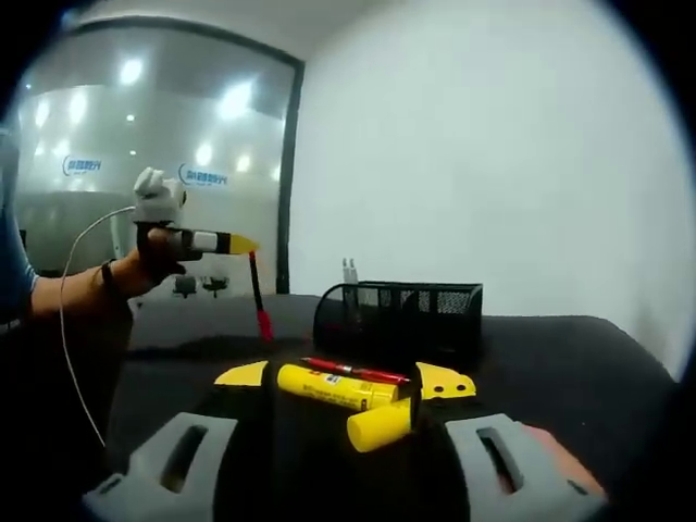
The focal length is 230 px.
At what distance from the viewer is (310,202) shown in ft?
3.289

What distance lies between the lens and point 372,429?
0.115 metres

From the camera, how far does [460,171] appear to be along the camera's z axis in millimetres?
545

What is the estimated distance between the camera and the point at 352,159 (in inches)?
32.56

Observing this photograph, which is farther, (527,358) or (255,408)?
(527,358)

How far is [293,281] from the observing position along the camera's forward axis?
1.080m

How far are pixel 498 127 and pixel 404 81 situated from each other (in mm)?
418

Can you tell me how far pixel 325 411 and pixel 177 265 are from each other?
272 millimetres

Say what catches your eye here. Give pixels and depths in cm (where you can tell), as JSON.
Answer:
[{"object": "glass partition", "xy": [120, 163]}, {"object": "black mesh holder", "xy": [398, 311]}, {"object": "black table", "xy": [566, 369]}, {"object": "red pen", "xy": [355, 371], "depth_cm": 23.8}]

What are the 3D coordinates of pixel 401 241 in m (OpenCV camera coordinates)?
(0.170, -0.056, 0.684)

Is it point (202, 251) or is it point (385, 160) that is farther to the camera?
point (385, 160)

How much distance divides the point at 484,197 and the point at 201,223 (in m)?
1.033

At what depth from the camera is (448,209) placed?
1.895 ft

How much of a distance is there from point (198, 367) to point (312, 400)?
0.512 ft

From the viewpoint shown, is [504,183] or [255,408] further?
[504,183]

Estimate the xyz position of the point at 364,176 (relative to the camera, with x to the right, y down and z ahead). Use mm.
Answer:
(68, -300, 785)

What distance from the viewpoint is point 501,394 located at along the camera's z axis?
15.3 centimetres

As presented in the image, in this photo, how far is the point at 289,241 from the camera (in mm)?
1106
